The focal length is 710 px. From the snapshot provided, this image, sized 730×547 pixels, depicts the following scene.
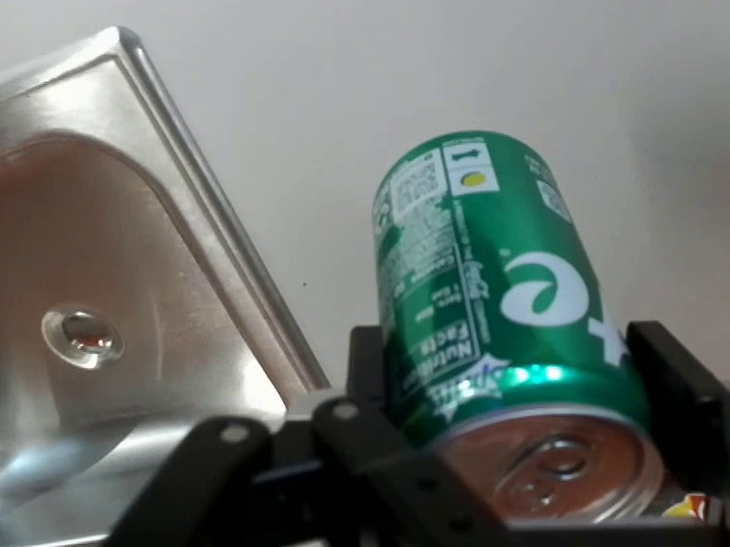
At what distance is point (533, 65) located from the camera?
285 mm

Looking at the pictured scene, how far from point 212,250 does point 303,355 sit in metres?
0.079

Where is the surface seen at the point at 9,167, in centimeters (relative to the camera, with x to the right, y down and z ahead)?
(-17.8, -5.3, 36.2)

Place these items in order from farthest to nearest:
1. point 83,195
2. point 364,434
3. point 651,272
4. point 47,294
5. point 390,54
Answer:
point 47,294, point 83,195, point 651,272, point 390,54, point 364,434

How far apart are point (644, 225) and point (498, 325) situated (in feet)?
0.695

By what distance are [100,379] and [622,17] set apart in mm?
382

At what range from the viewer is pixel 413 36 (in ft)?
0.938

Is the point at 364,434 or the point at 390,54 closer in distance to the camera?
the point at 364,434

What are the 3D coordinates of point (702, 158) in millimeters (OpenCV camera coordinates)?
(141, -48, 296)

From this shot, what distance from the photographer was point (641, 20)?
0.886ft

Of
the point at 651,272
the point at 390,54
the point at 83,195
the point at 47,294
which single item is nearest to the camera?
the point at 390,54

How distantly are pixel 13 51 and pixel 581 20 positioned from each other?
24.0 centimetres

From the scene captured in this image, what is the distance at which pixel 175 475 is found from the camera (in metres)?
0.105

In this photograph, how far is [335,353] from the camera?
1.266ft

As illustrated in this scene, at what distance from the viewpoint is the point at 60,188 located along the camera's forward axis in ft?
1.200

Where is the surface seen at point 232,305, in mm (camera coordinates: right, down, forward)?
(-70, 17, 376)

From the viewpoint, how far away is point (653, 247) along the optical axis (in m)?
0.323

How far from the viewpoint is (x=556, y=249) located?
152 millimetres

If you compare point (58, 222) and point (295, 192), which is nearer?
point (295, 192)

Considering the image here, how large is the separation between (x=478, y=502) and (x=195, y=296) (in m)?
0.332

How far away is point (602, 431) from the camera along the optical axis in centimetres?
12.7

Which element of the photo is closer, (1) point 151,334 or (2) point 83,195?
(2) point 83,195

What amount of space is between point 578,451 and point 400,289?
0.167 feet
